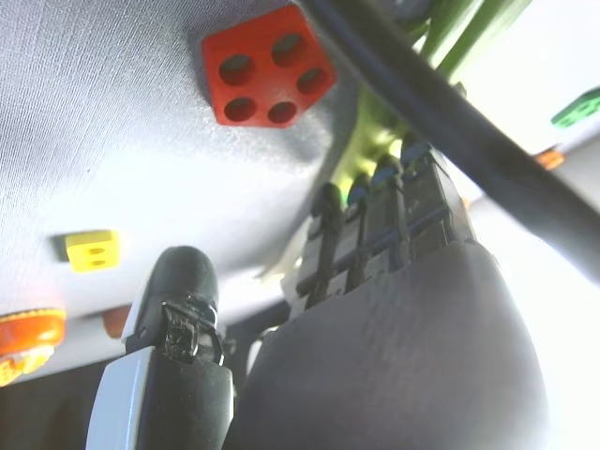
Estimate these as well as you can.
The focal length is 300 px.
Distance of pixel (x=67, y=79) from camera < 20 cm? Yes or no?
yes

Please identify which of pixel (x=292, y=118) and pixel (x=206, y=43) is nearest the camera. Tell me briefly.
Pixel (x=206, y=43) is nearer.

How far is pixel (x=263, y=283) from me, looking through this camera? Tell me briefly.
I'd say 49.7 cm.

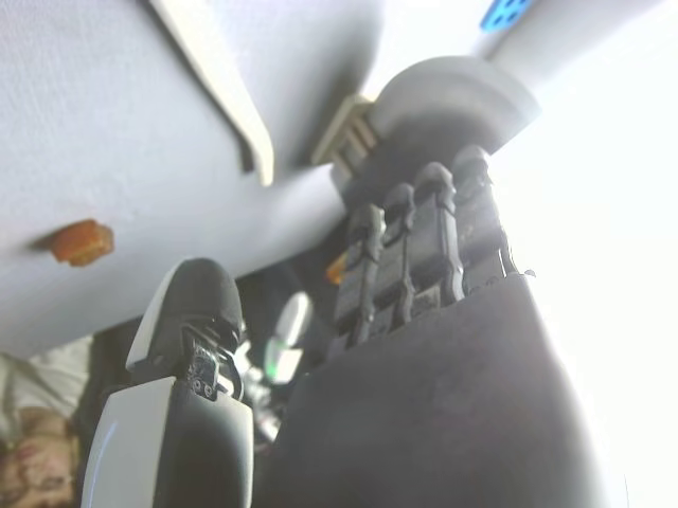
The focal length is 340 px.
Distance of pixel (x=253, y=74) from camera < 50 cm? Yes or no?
yes

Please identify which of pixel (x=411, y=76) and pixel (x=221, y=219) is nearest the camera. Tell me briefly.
Pixel (x=411, y=76) is nearer.

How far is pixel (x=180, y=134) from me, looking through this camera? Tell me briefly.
I'd say 26.5 cm.

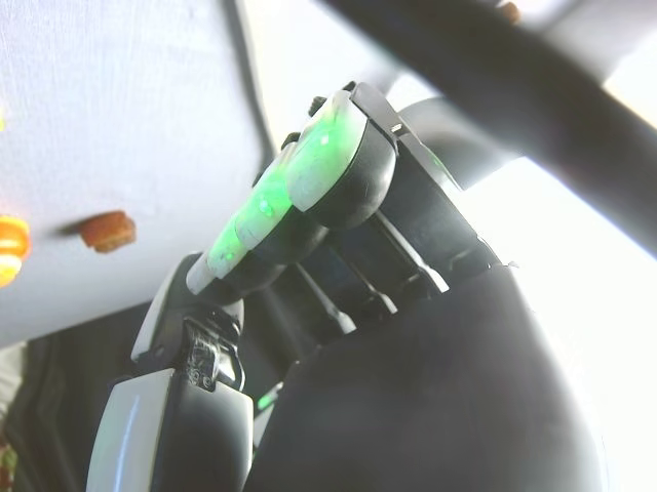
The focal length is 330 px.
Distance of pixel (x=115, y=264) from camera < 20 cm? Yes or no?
no

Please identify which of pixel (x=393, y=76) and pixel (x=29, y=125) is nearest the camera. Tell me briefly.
Pixel (x=29, y=125) is nearer.

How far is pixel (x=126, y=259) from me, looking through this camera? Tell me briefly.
I'd say 44.5 cm.

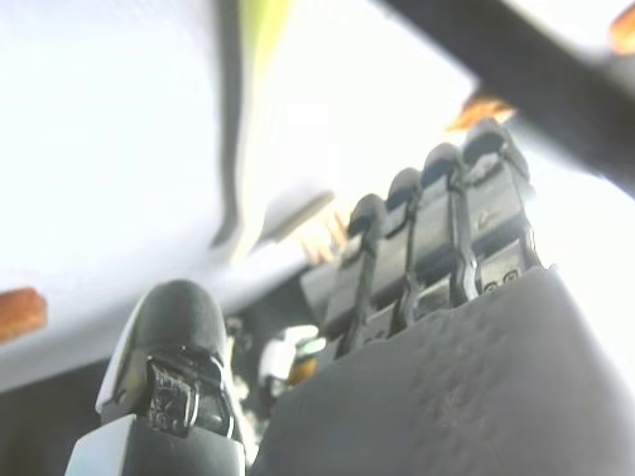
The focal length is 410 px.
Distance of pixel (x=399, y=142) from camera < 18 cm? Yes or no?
no

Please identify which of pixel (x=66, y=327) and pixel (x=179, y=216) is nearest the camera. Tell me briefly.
Pixel (x=179, y=216) is nearer.

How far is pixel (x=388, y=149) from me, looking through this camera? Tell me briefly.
I'd say 34.9 cm.

